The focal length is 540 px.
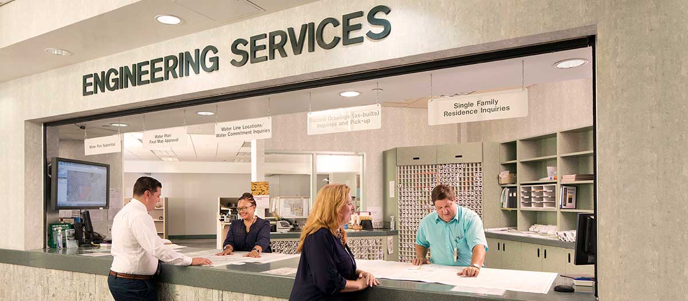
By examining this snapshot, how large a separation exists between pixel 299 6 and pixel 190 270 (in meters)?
2.11

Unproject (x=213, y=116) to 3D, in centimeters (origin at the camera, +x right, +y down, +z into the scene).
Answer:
(-138, -36, 571)

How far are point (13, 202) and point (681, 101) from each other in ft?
19.0

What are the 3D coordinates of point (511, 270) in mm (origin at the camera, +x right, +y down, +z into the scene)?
(1160, 833, 3723)

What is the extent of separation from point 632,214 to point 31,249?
5344 mm

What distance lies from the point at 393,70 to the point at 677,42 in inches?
64.0

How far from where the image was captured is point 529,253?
694 cm

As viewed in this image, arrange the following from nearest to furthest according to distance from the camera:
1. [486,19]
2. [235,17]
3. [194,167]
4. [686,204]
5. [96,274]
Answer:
[686,204]
[486,19]
[235,17]
[96,274]
[194,167]

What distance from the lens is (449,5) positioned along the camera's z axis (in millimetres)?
3059

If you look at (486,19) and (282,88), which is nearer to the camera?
(486,19)

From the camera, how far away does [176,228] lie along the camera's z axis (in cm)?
2047

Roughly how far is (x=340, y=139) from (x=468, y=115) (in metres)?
6.58

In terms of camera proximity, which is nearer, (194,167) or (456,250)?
(456,250)

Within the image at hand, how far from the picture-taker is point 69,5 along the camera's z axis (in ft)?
12.9

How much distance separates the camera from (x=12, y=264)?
540cm

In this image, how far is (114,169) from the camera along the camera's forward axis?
802 cm

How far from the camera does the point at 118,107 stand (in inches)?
191

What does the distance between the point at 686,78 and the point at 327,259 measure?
6.09 feet

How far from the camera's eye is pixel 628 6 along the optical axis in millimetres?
2504

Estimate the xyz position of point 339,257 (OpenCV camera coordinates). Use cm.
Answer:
(-3, 58, 292)

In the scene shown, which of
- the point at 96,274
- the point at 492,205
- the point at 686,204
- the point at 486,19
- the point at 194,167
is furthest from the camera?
the point at 194,167

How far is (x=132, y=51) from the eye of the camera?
468 centimetres

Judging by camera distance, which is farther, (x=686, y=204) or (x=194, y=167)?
(x=194, y=167)
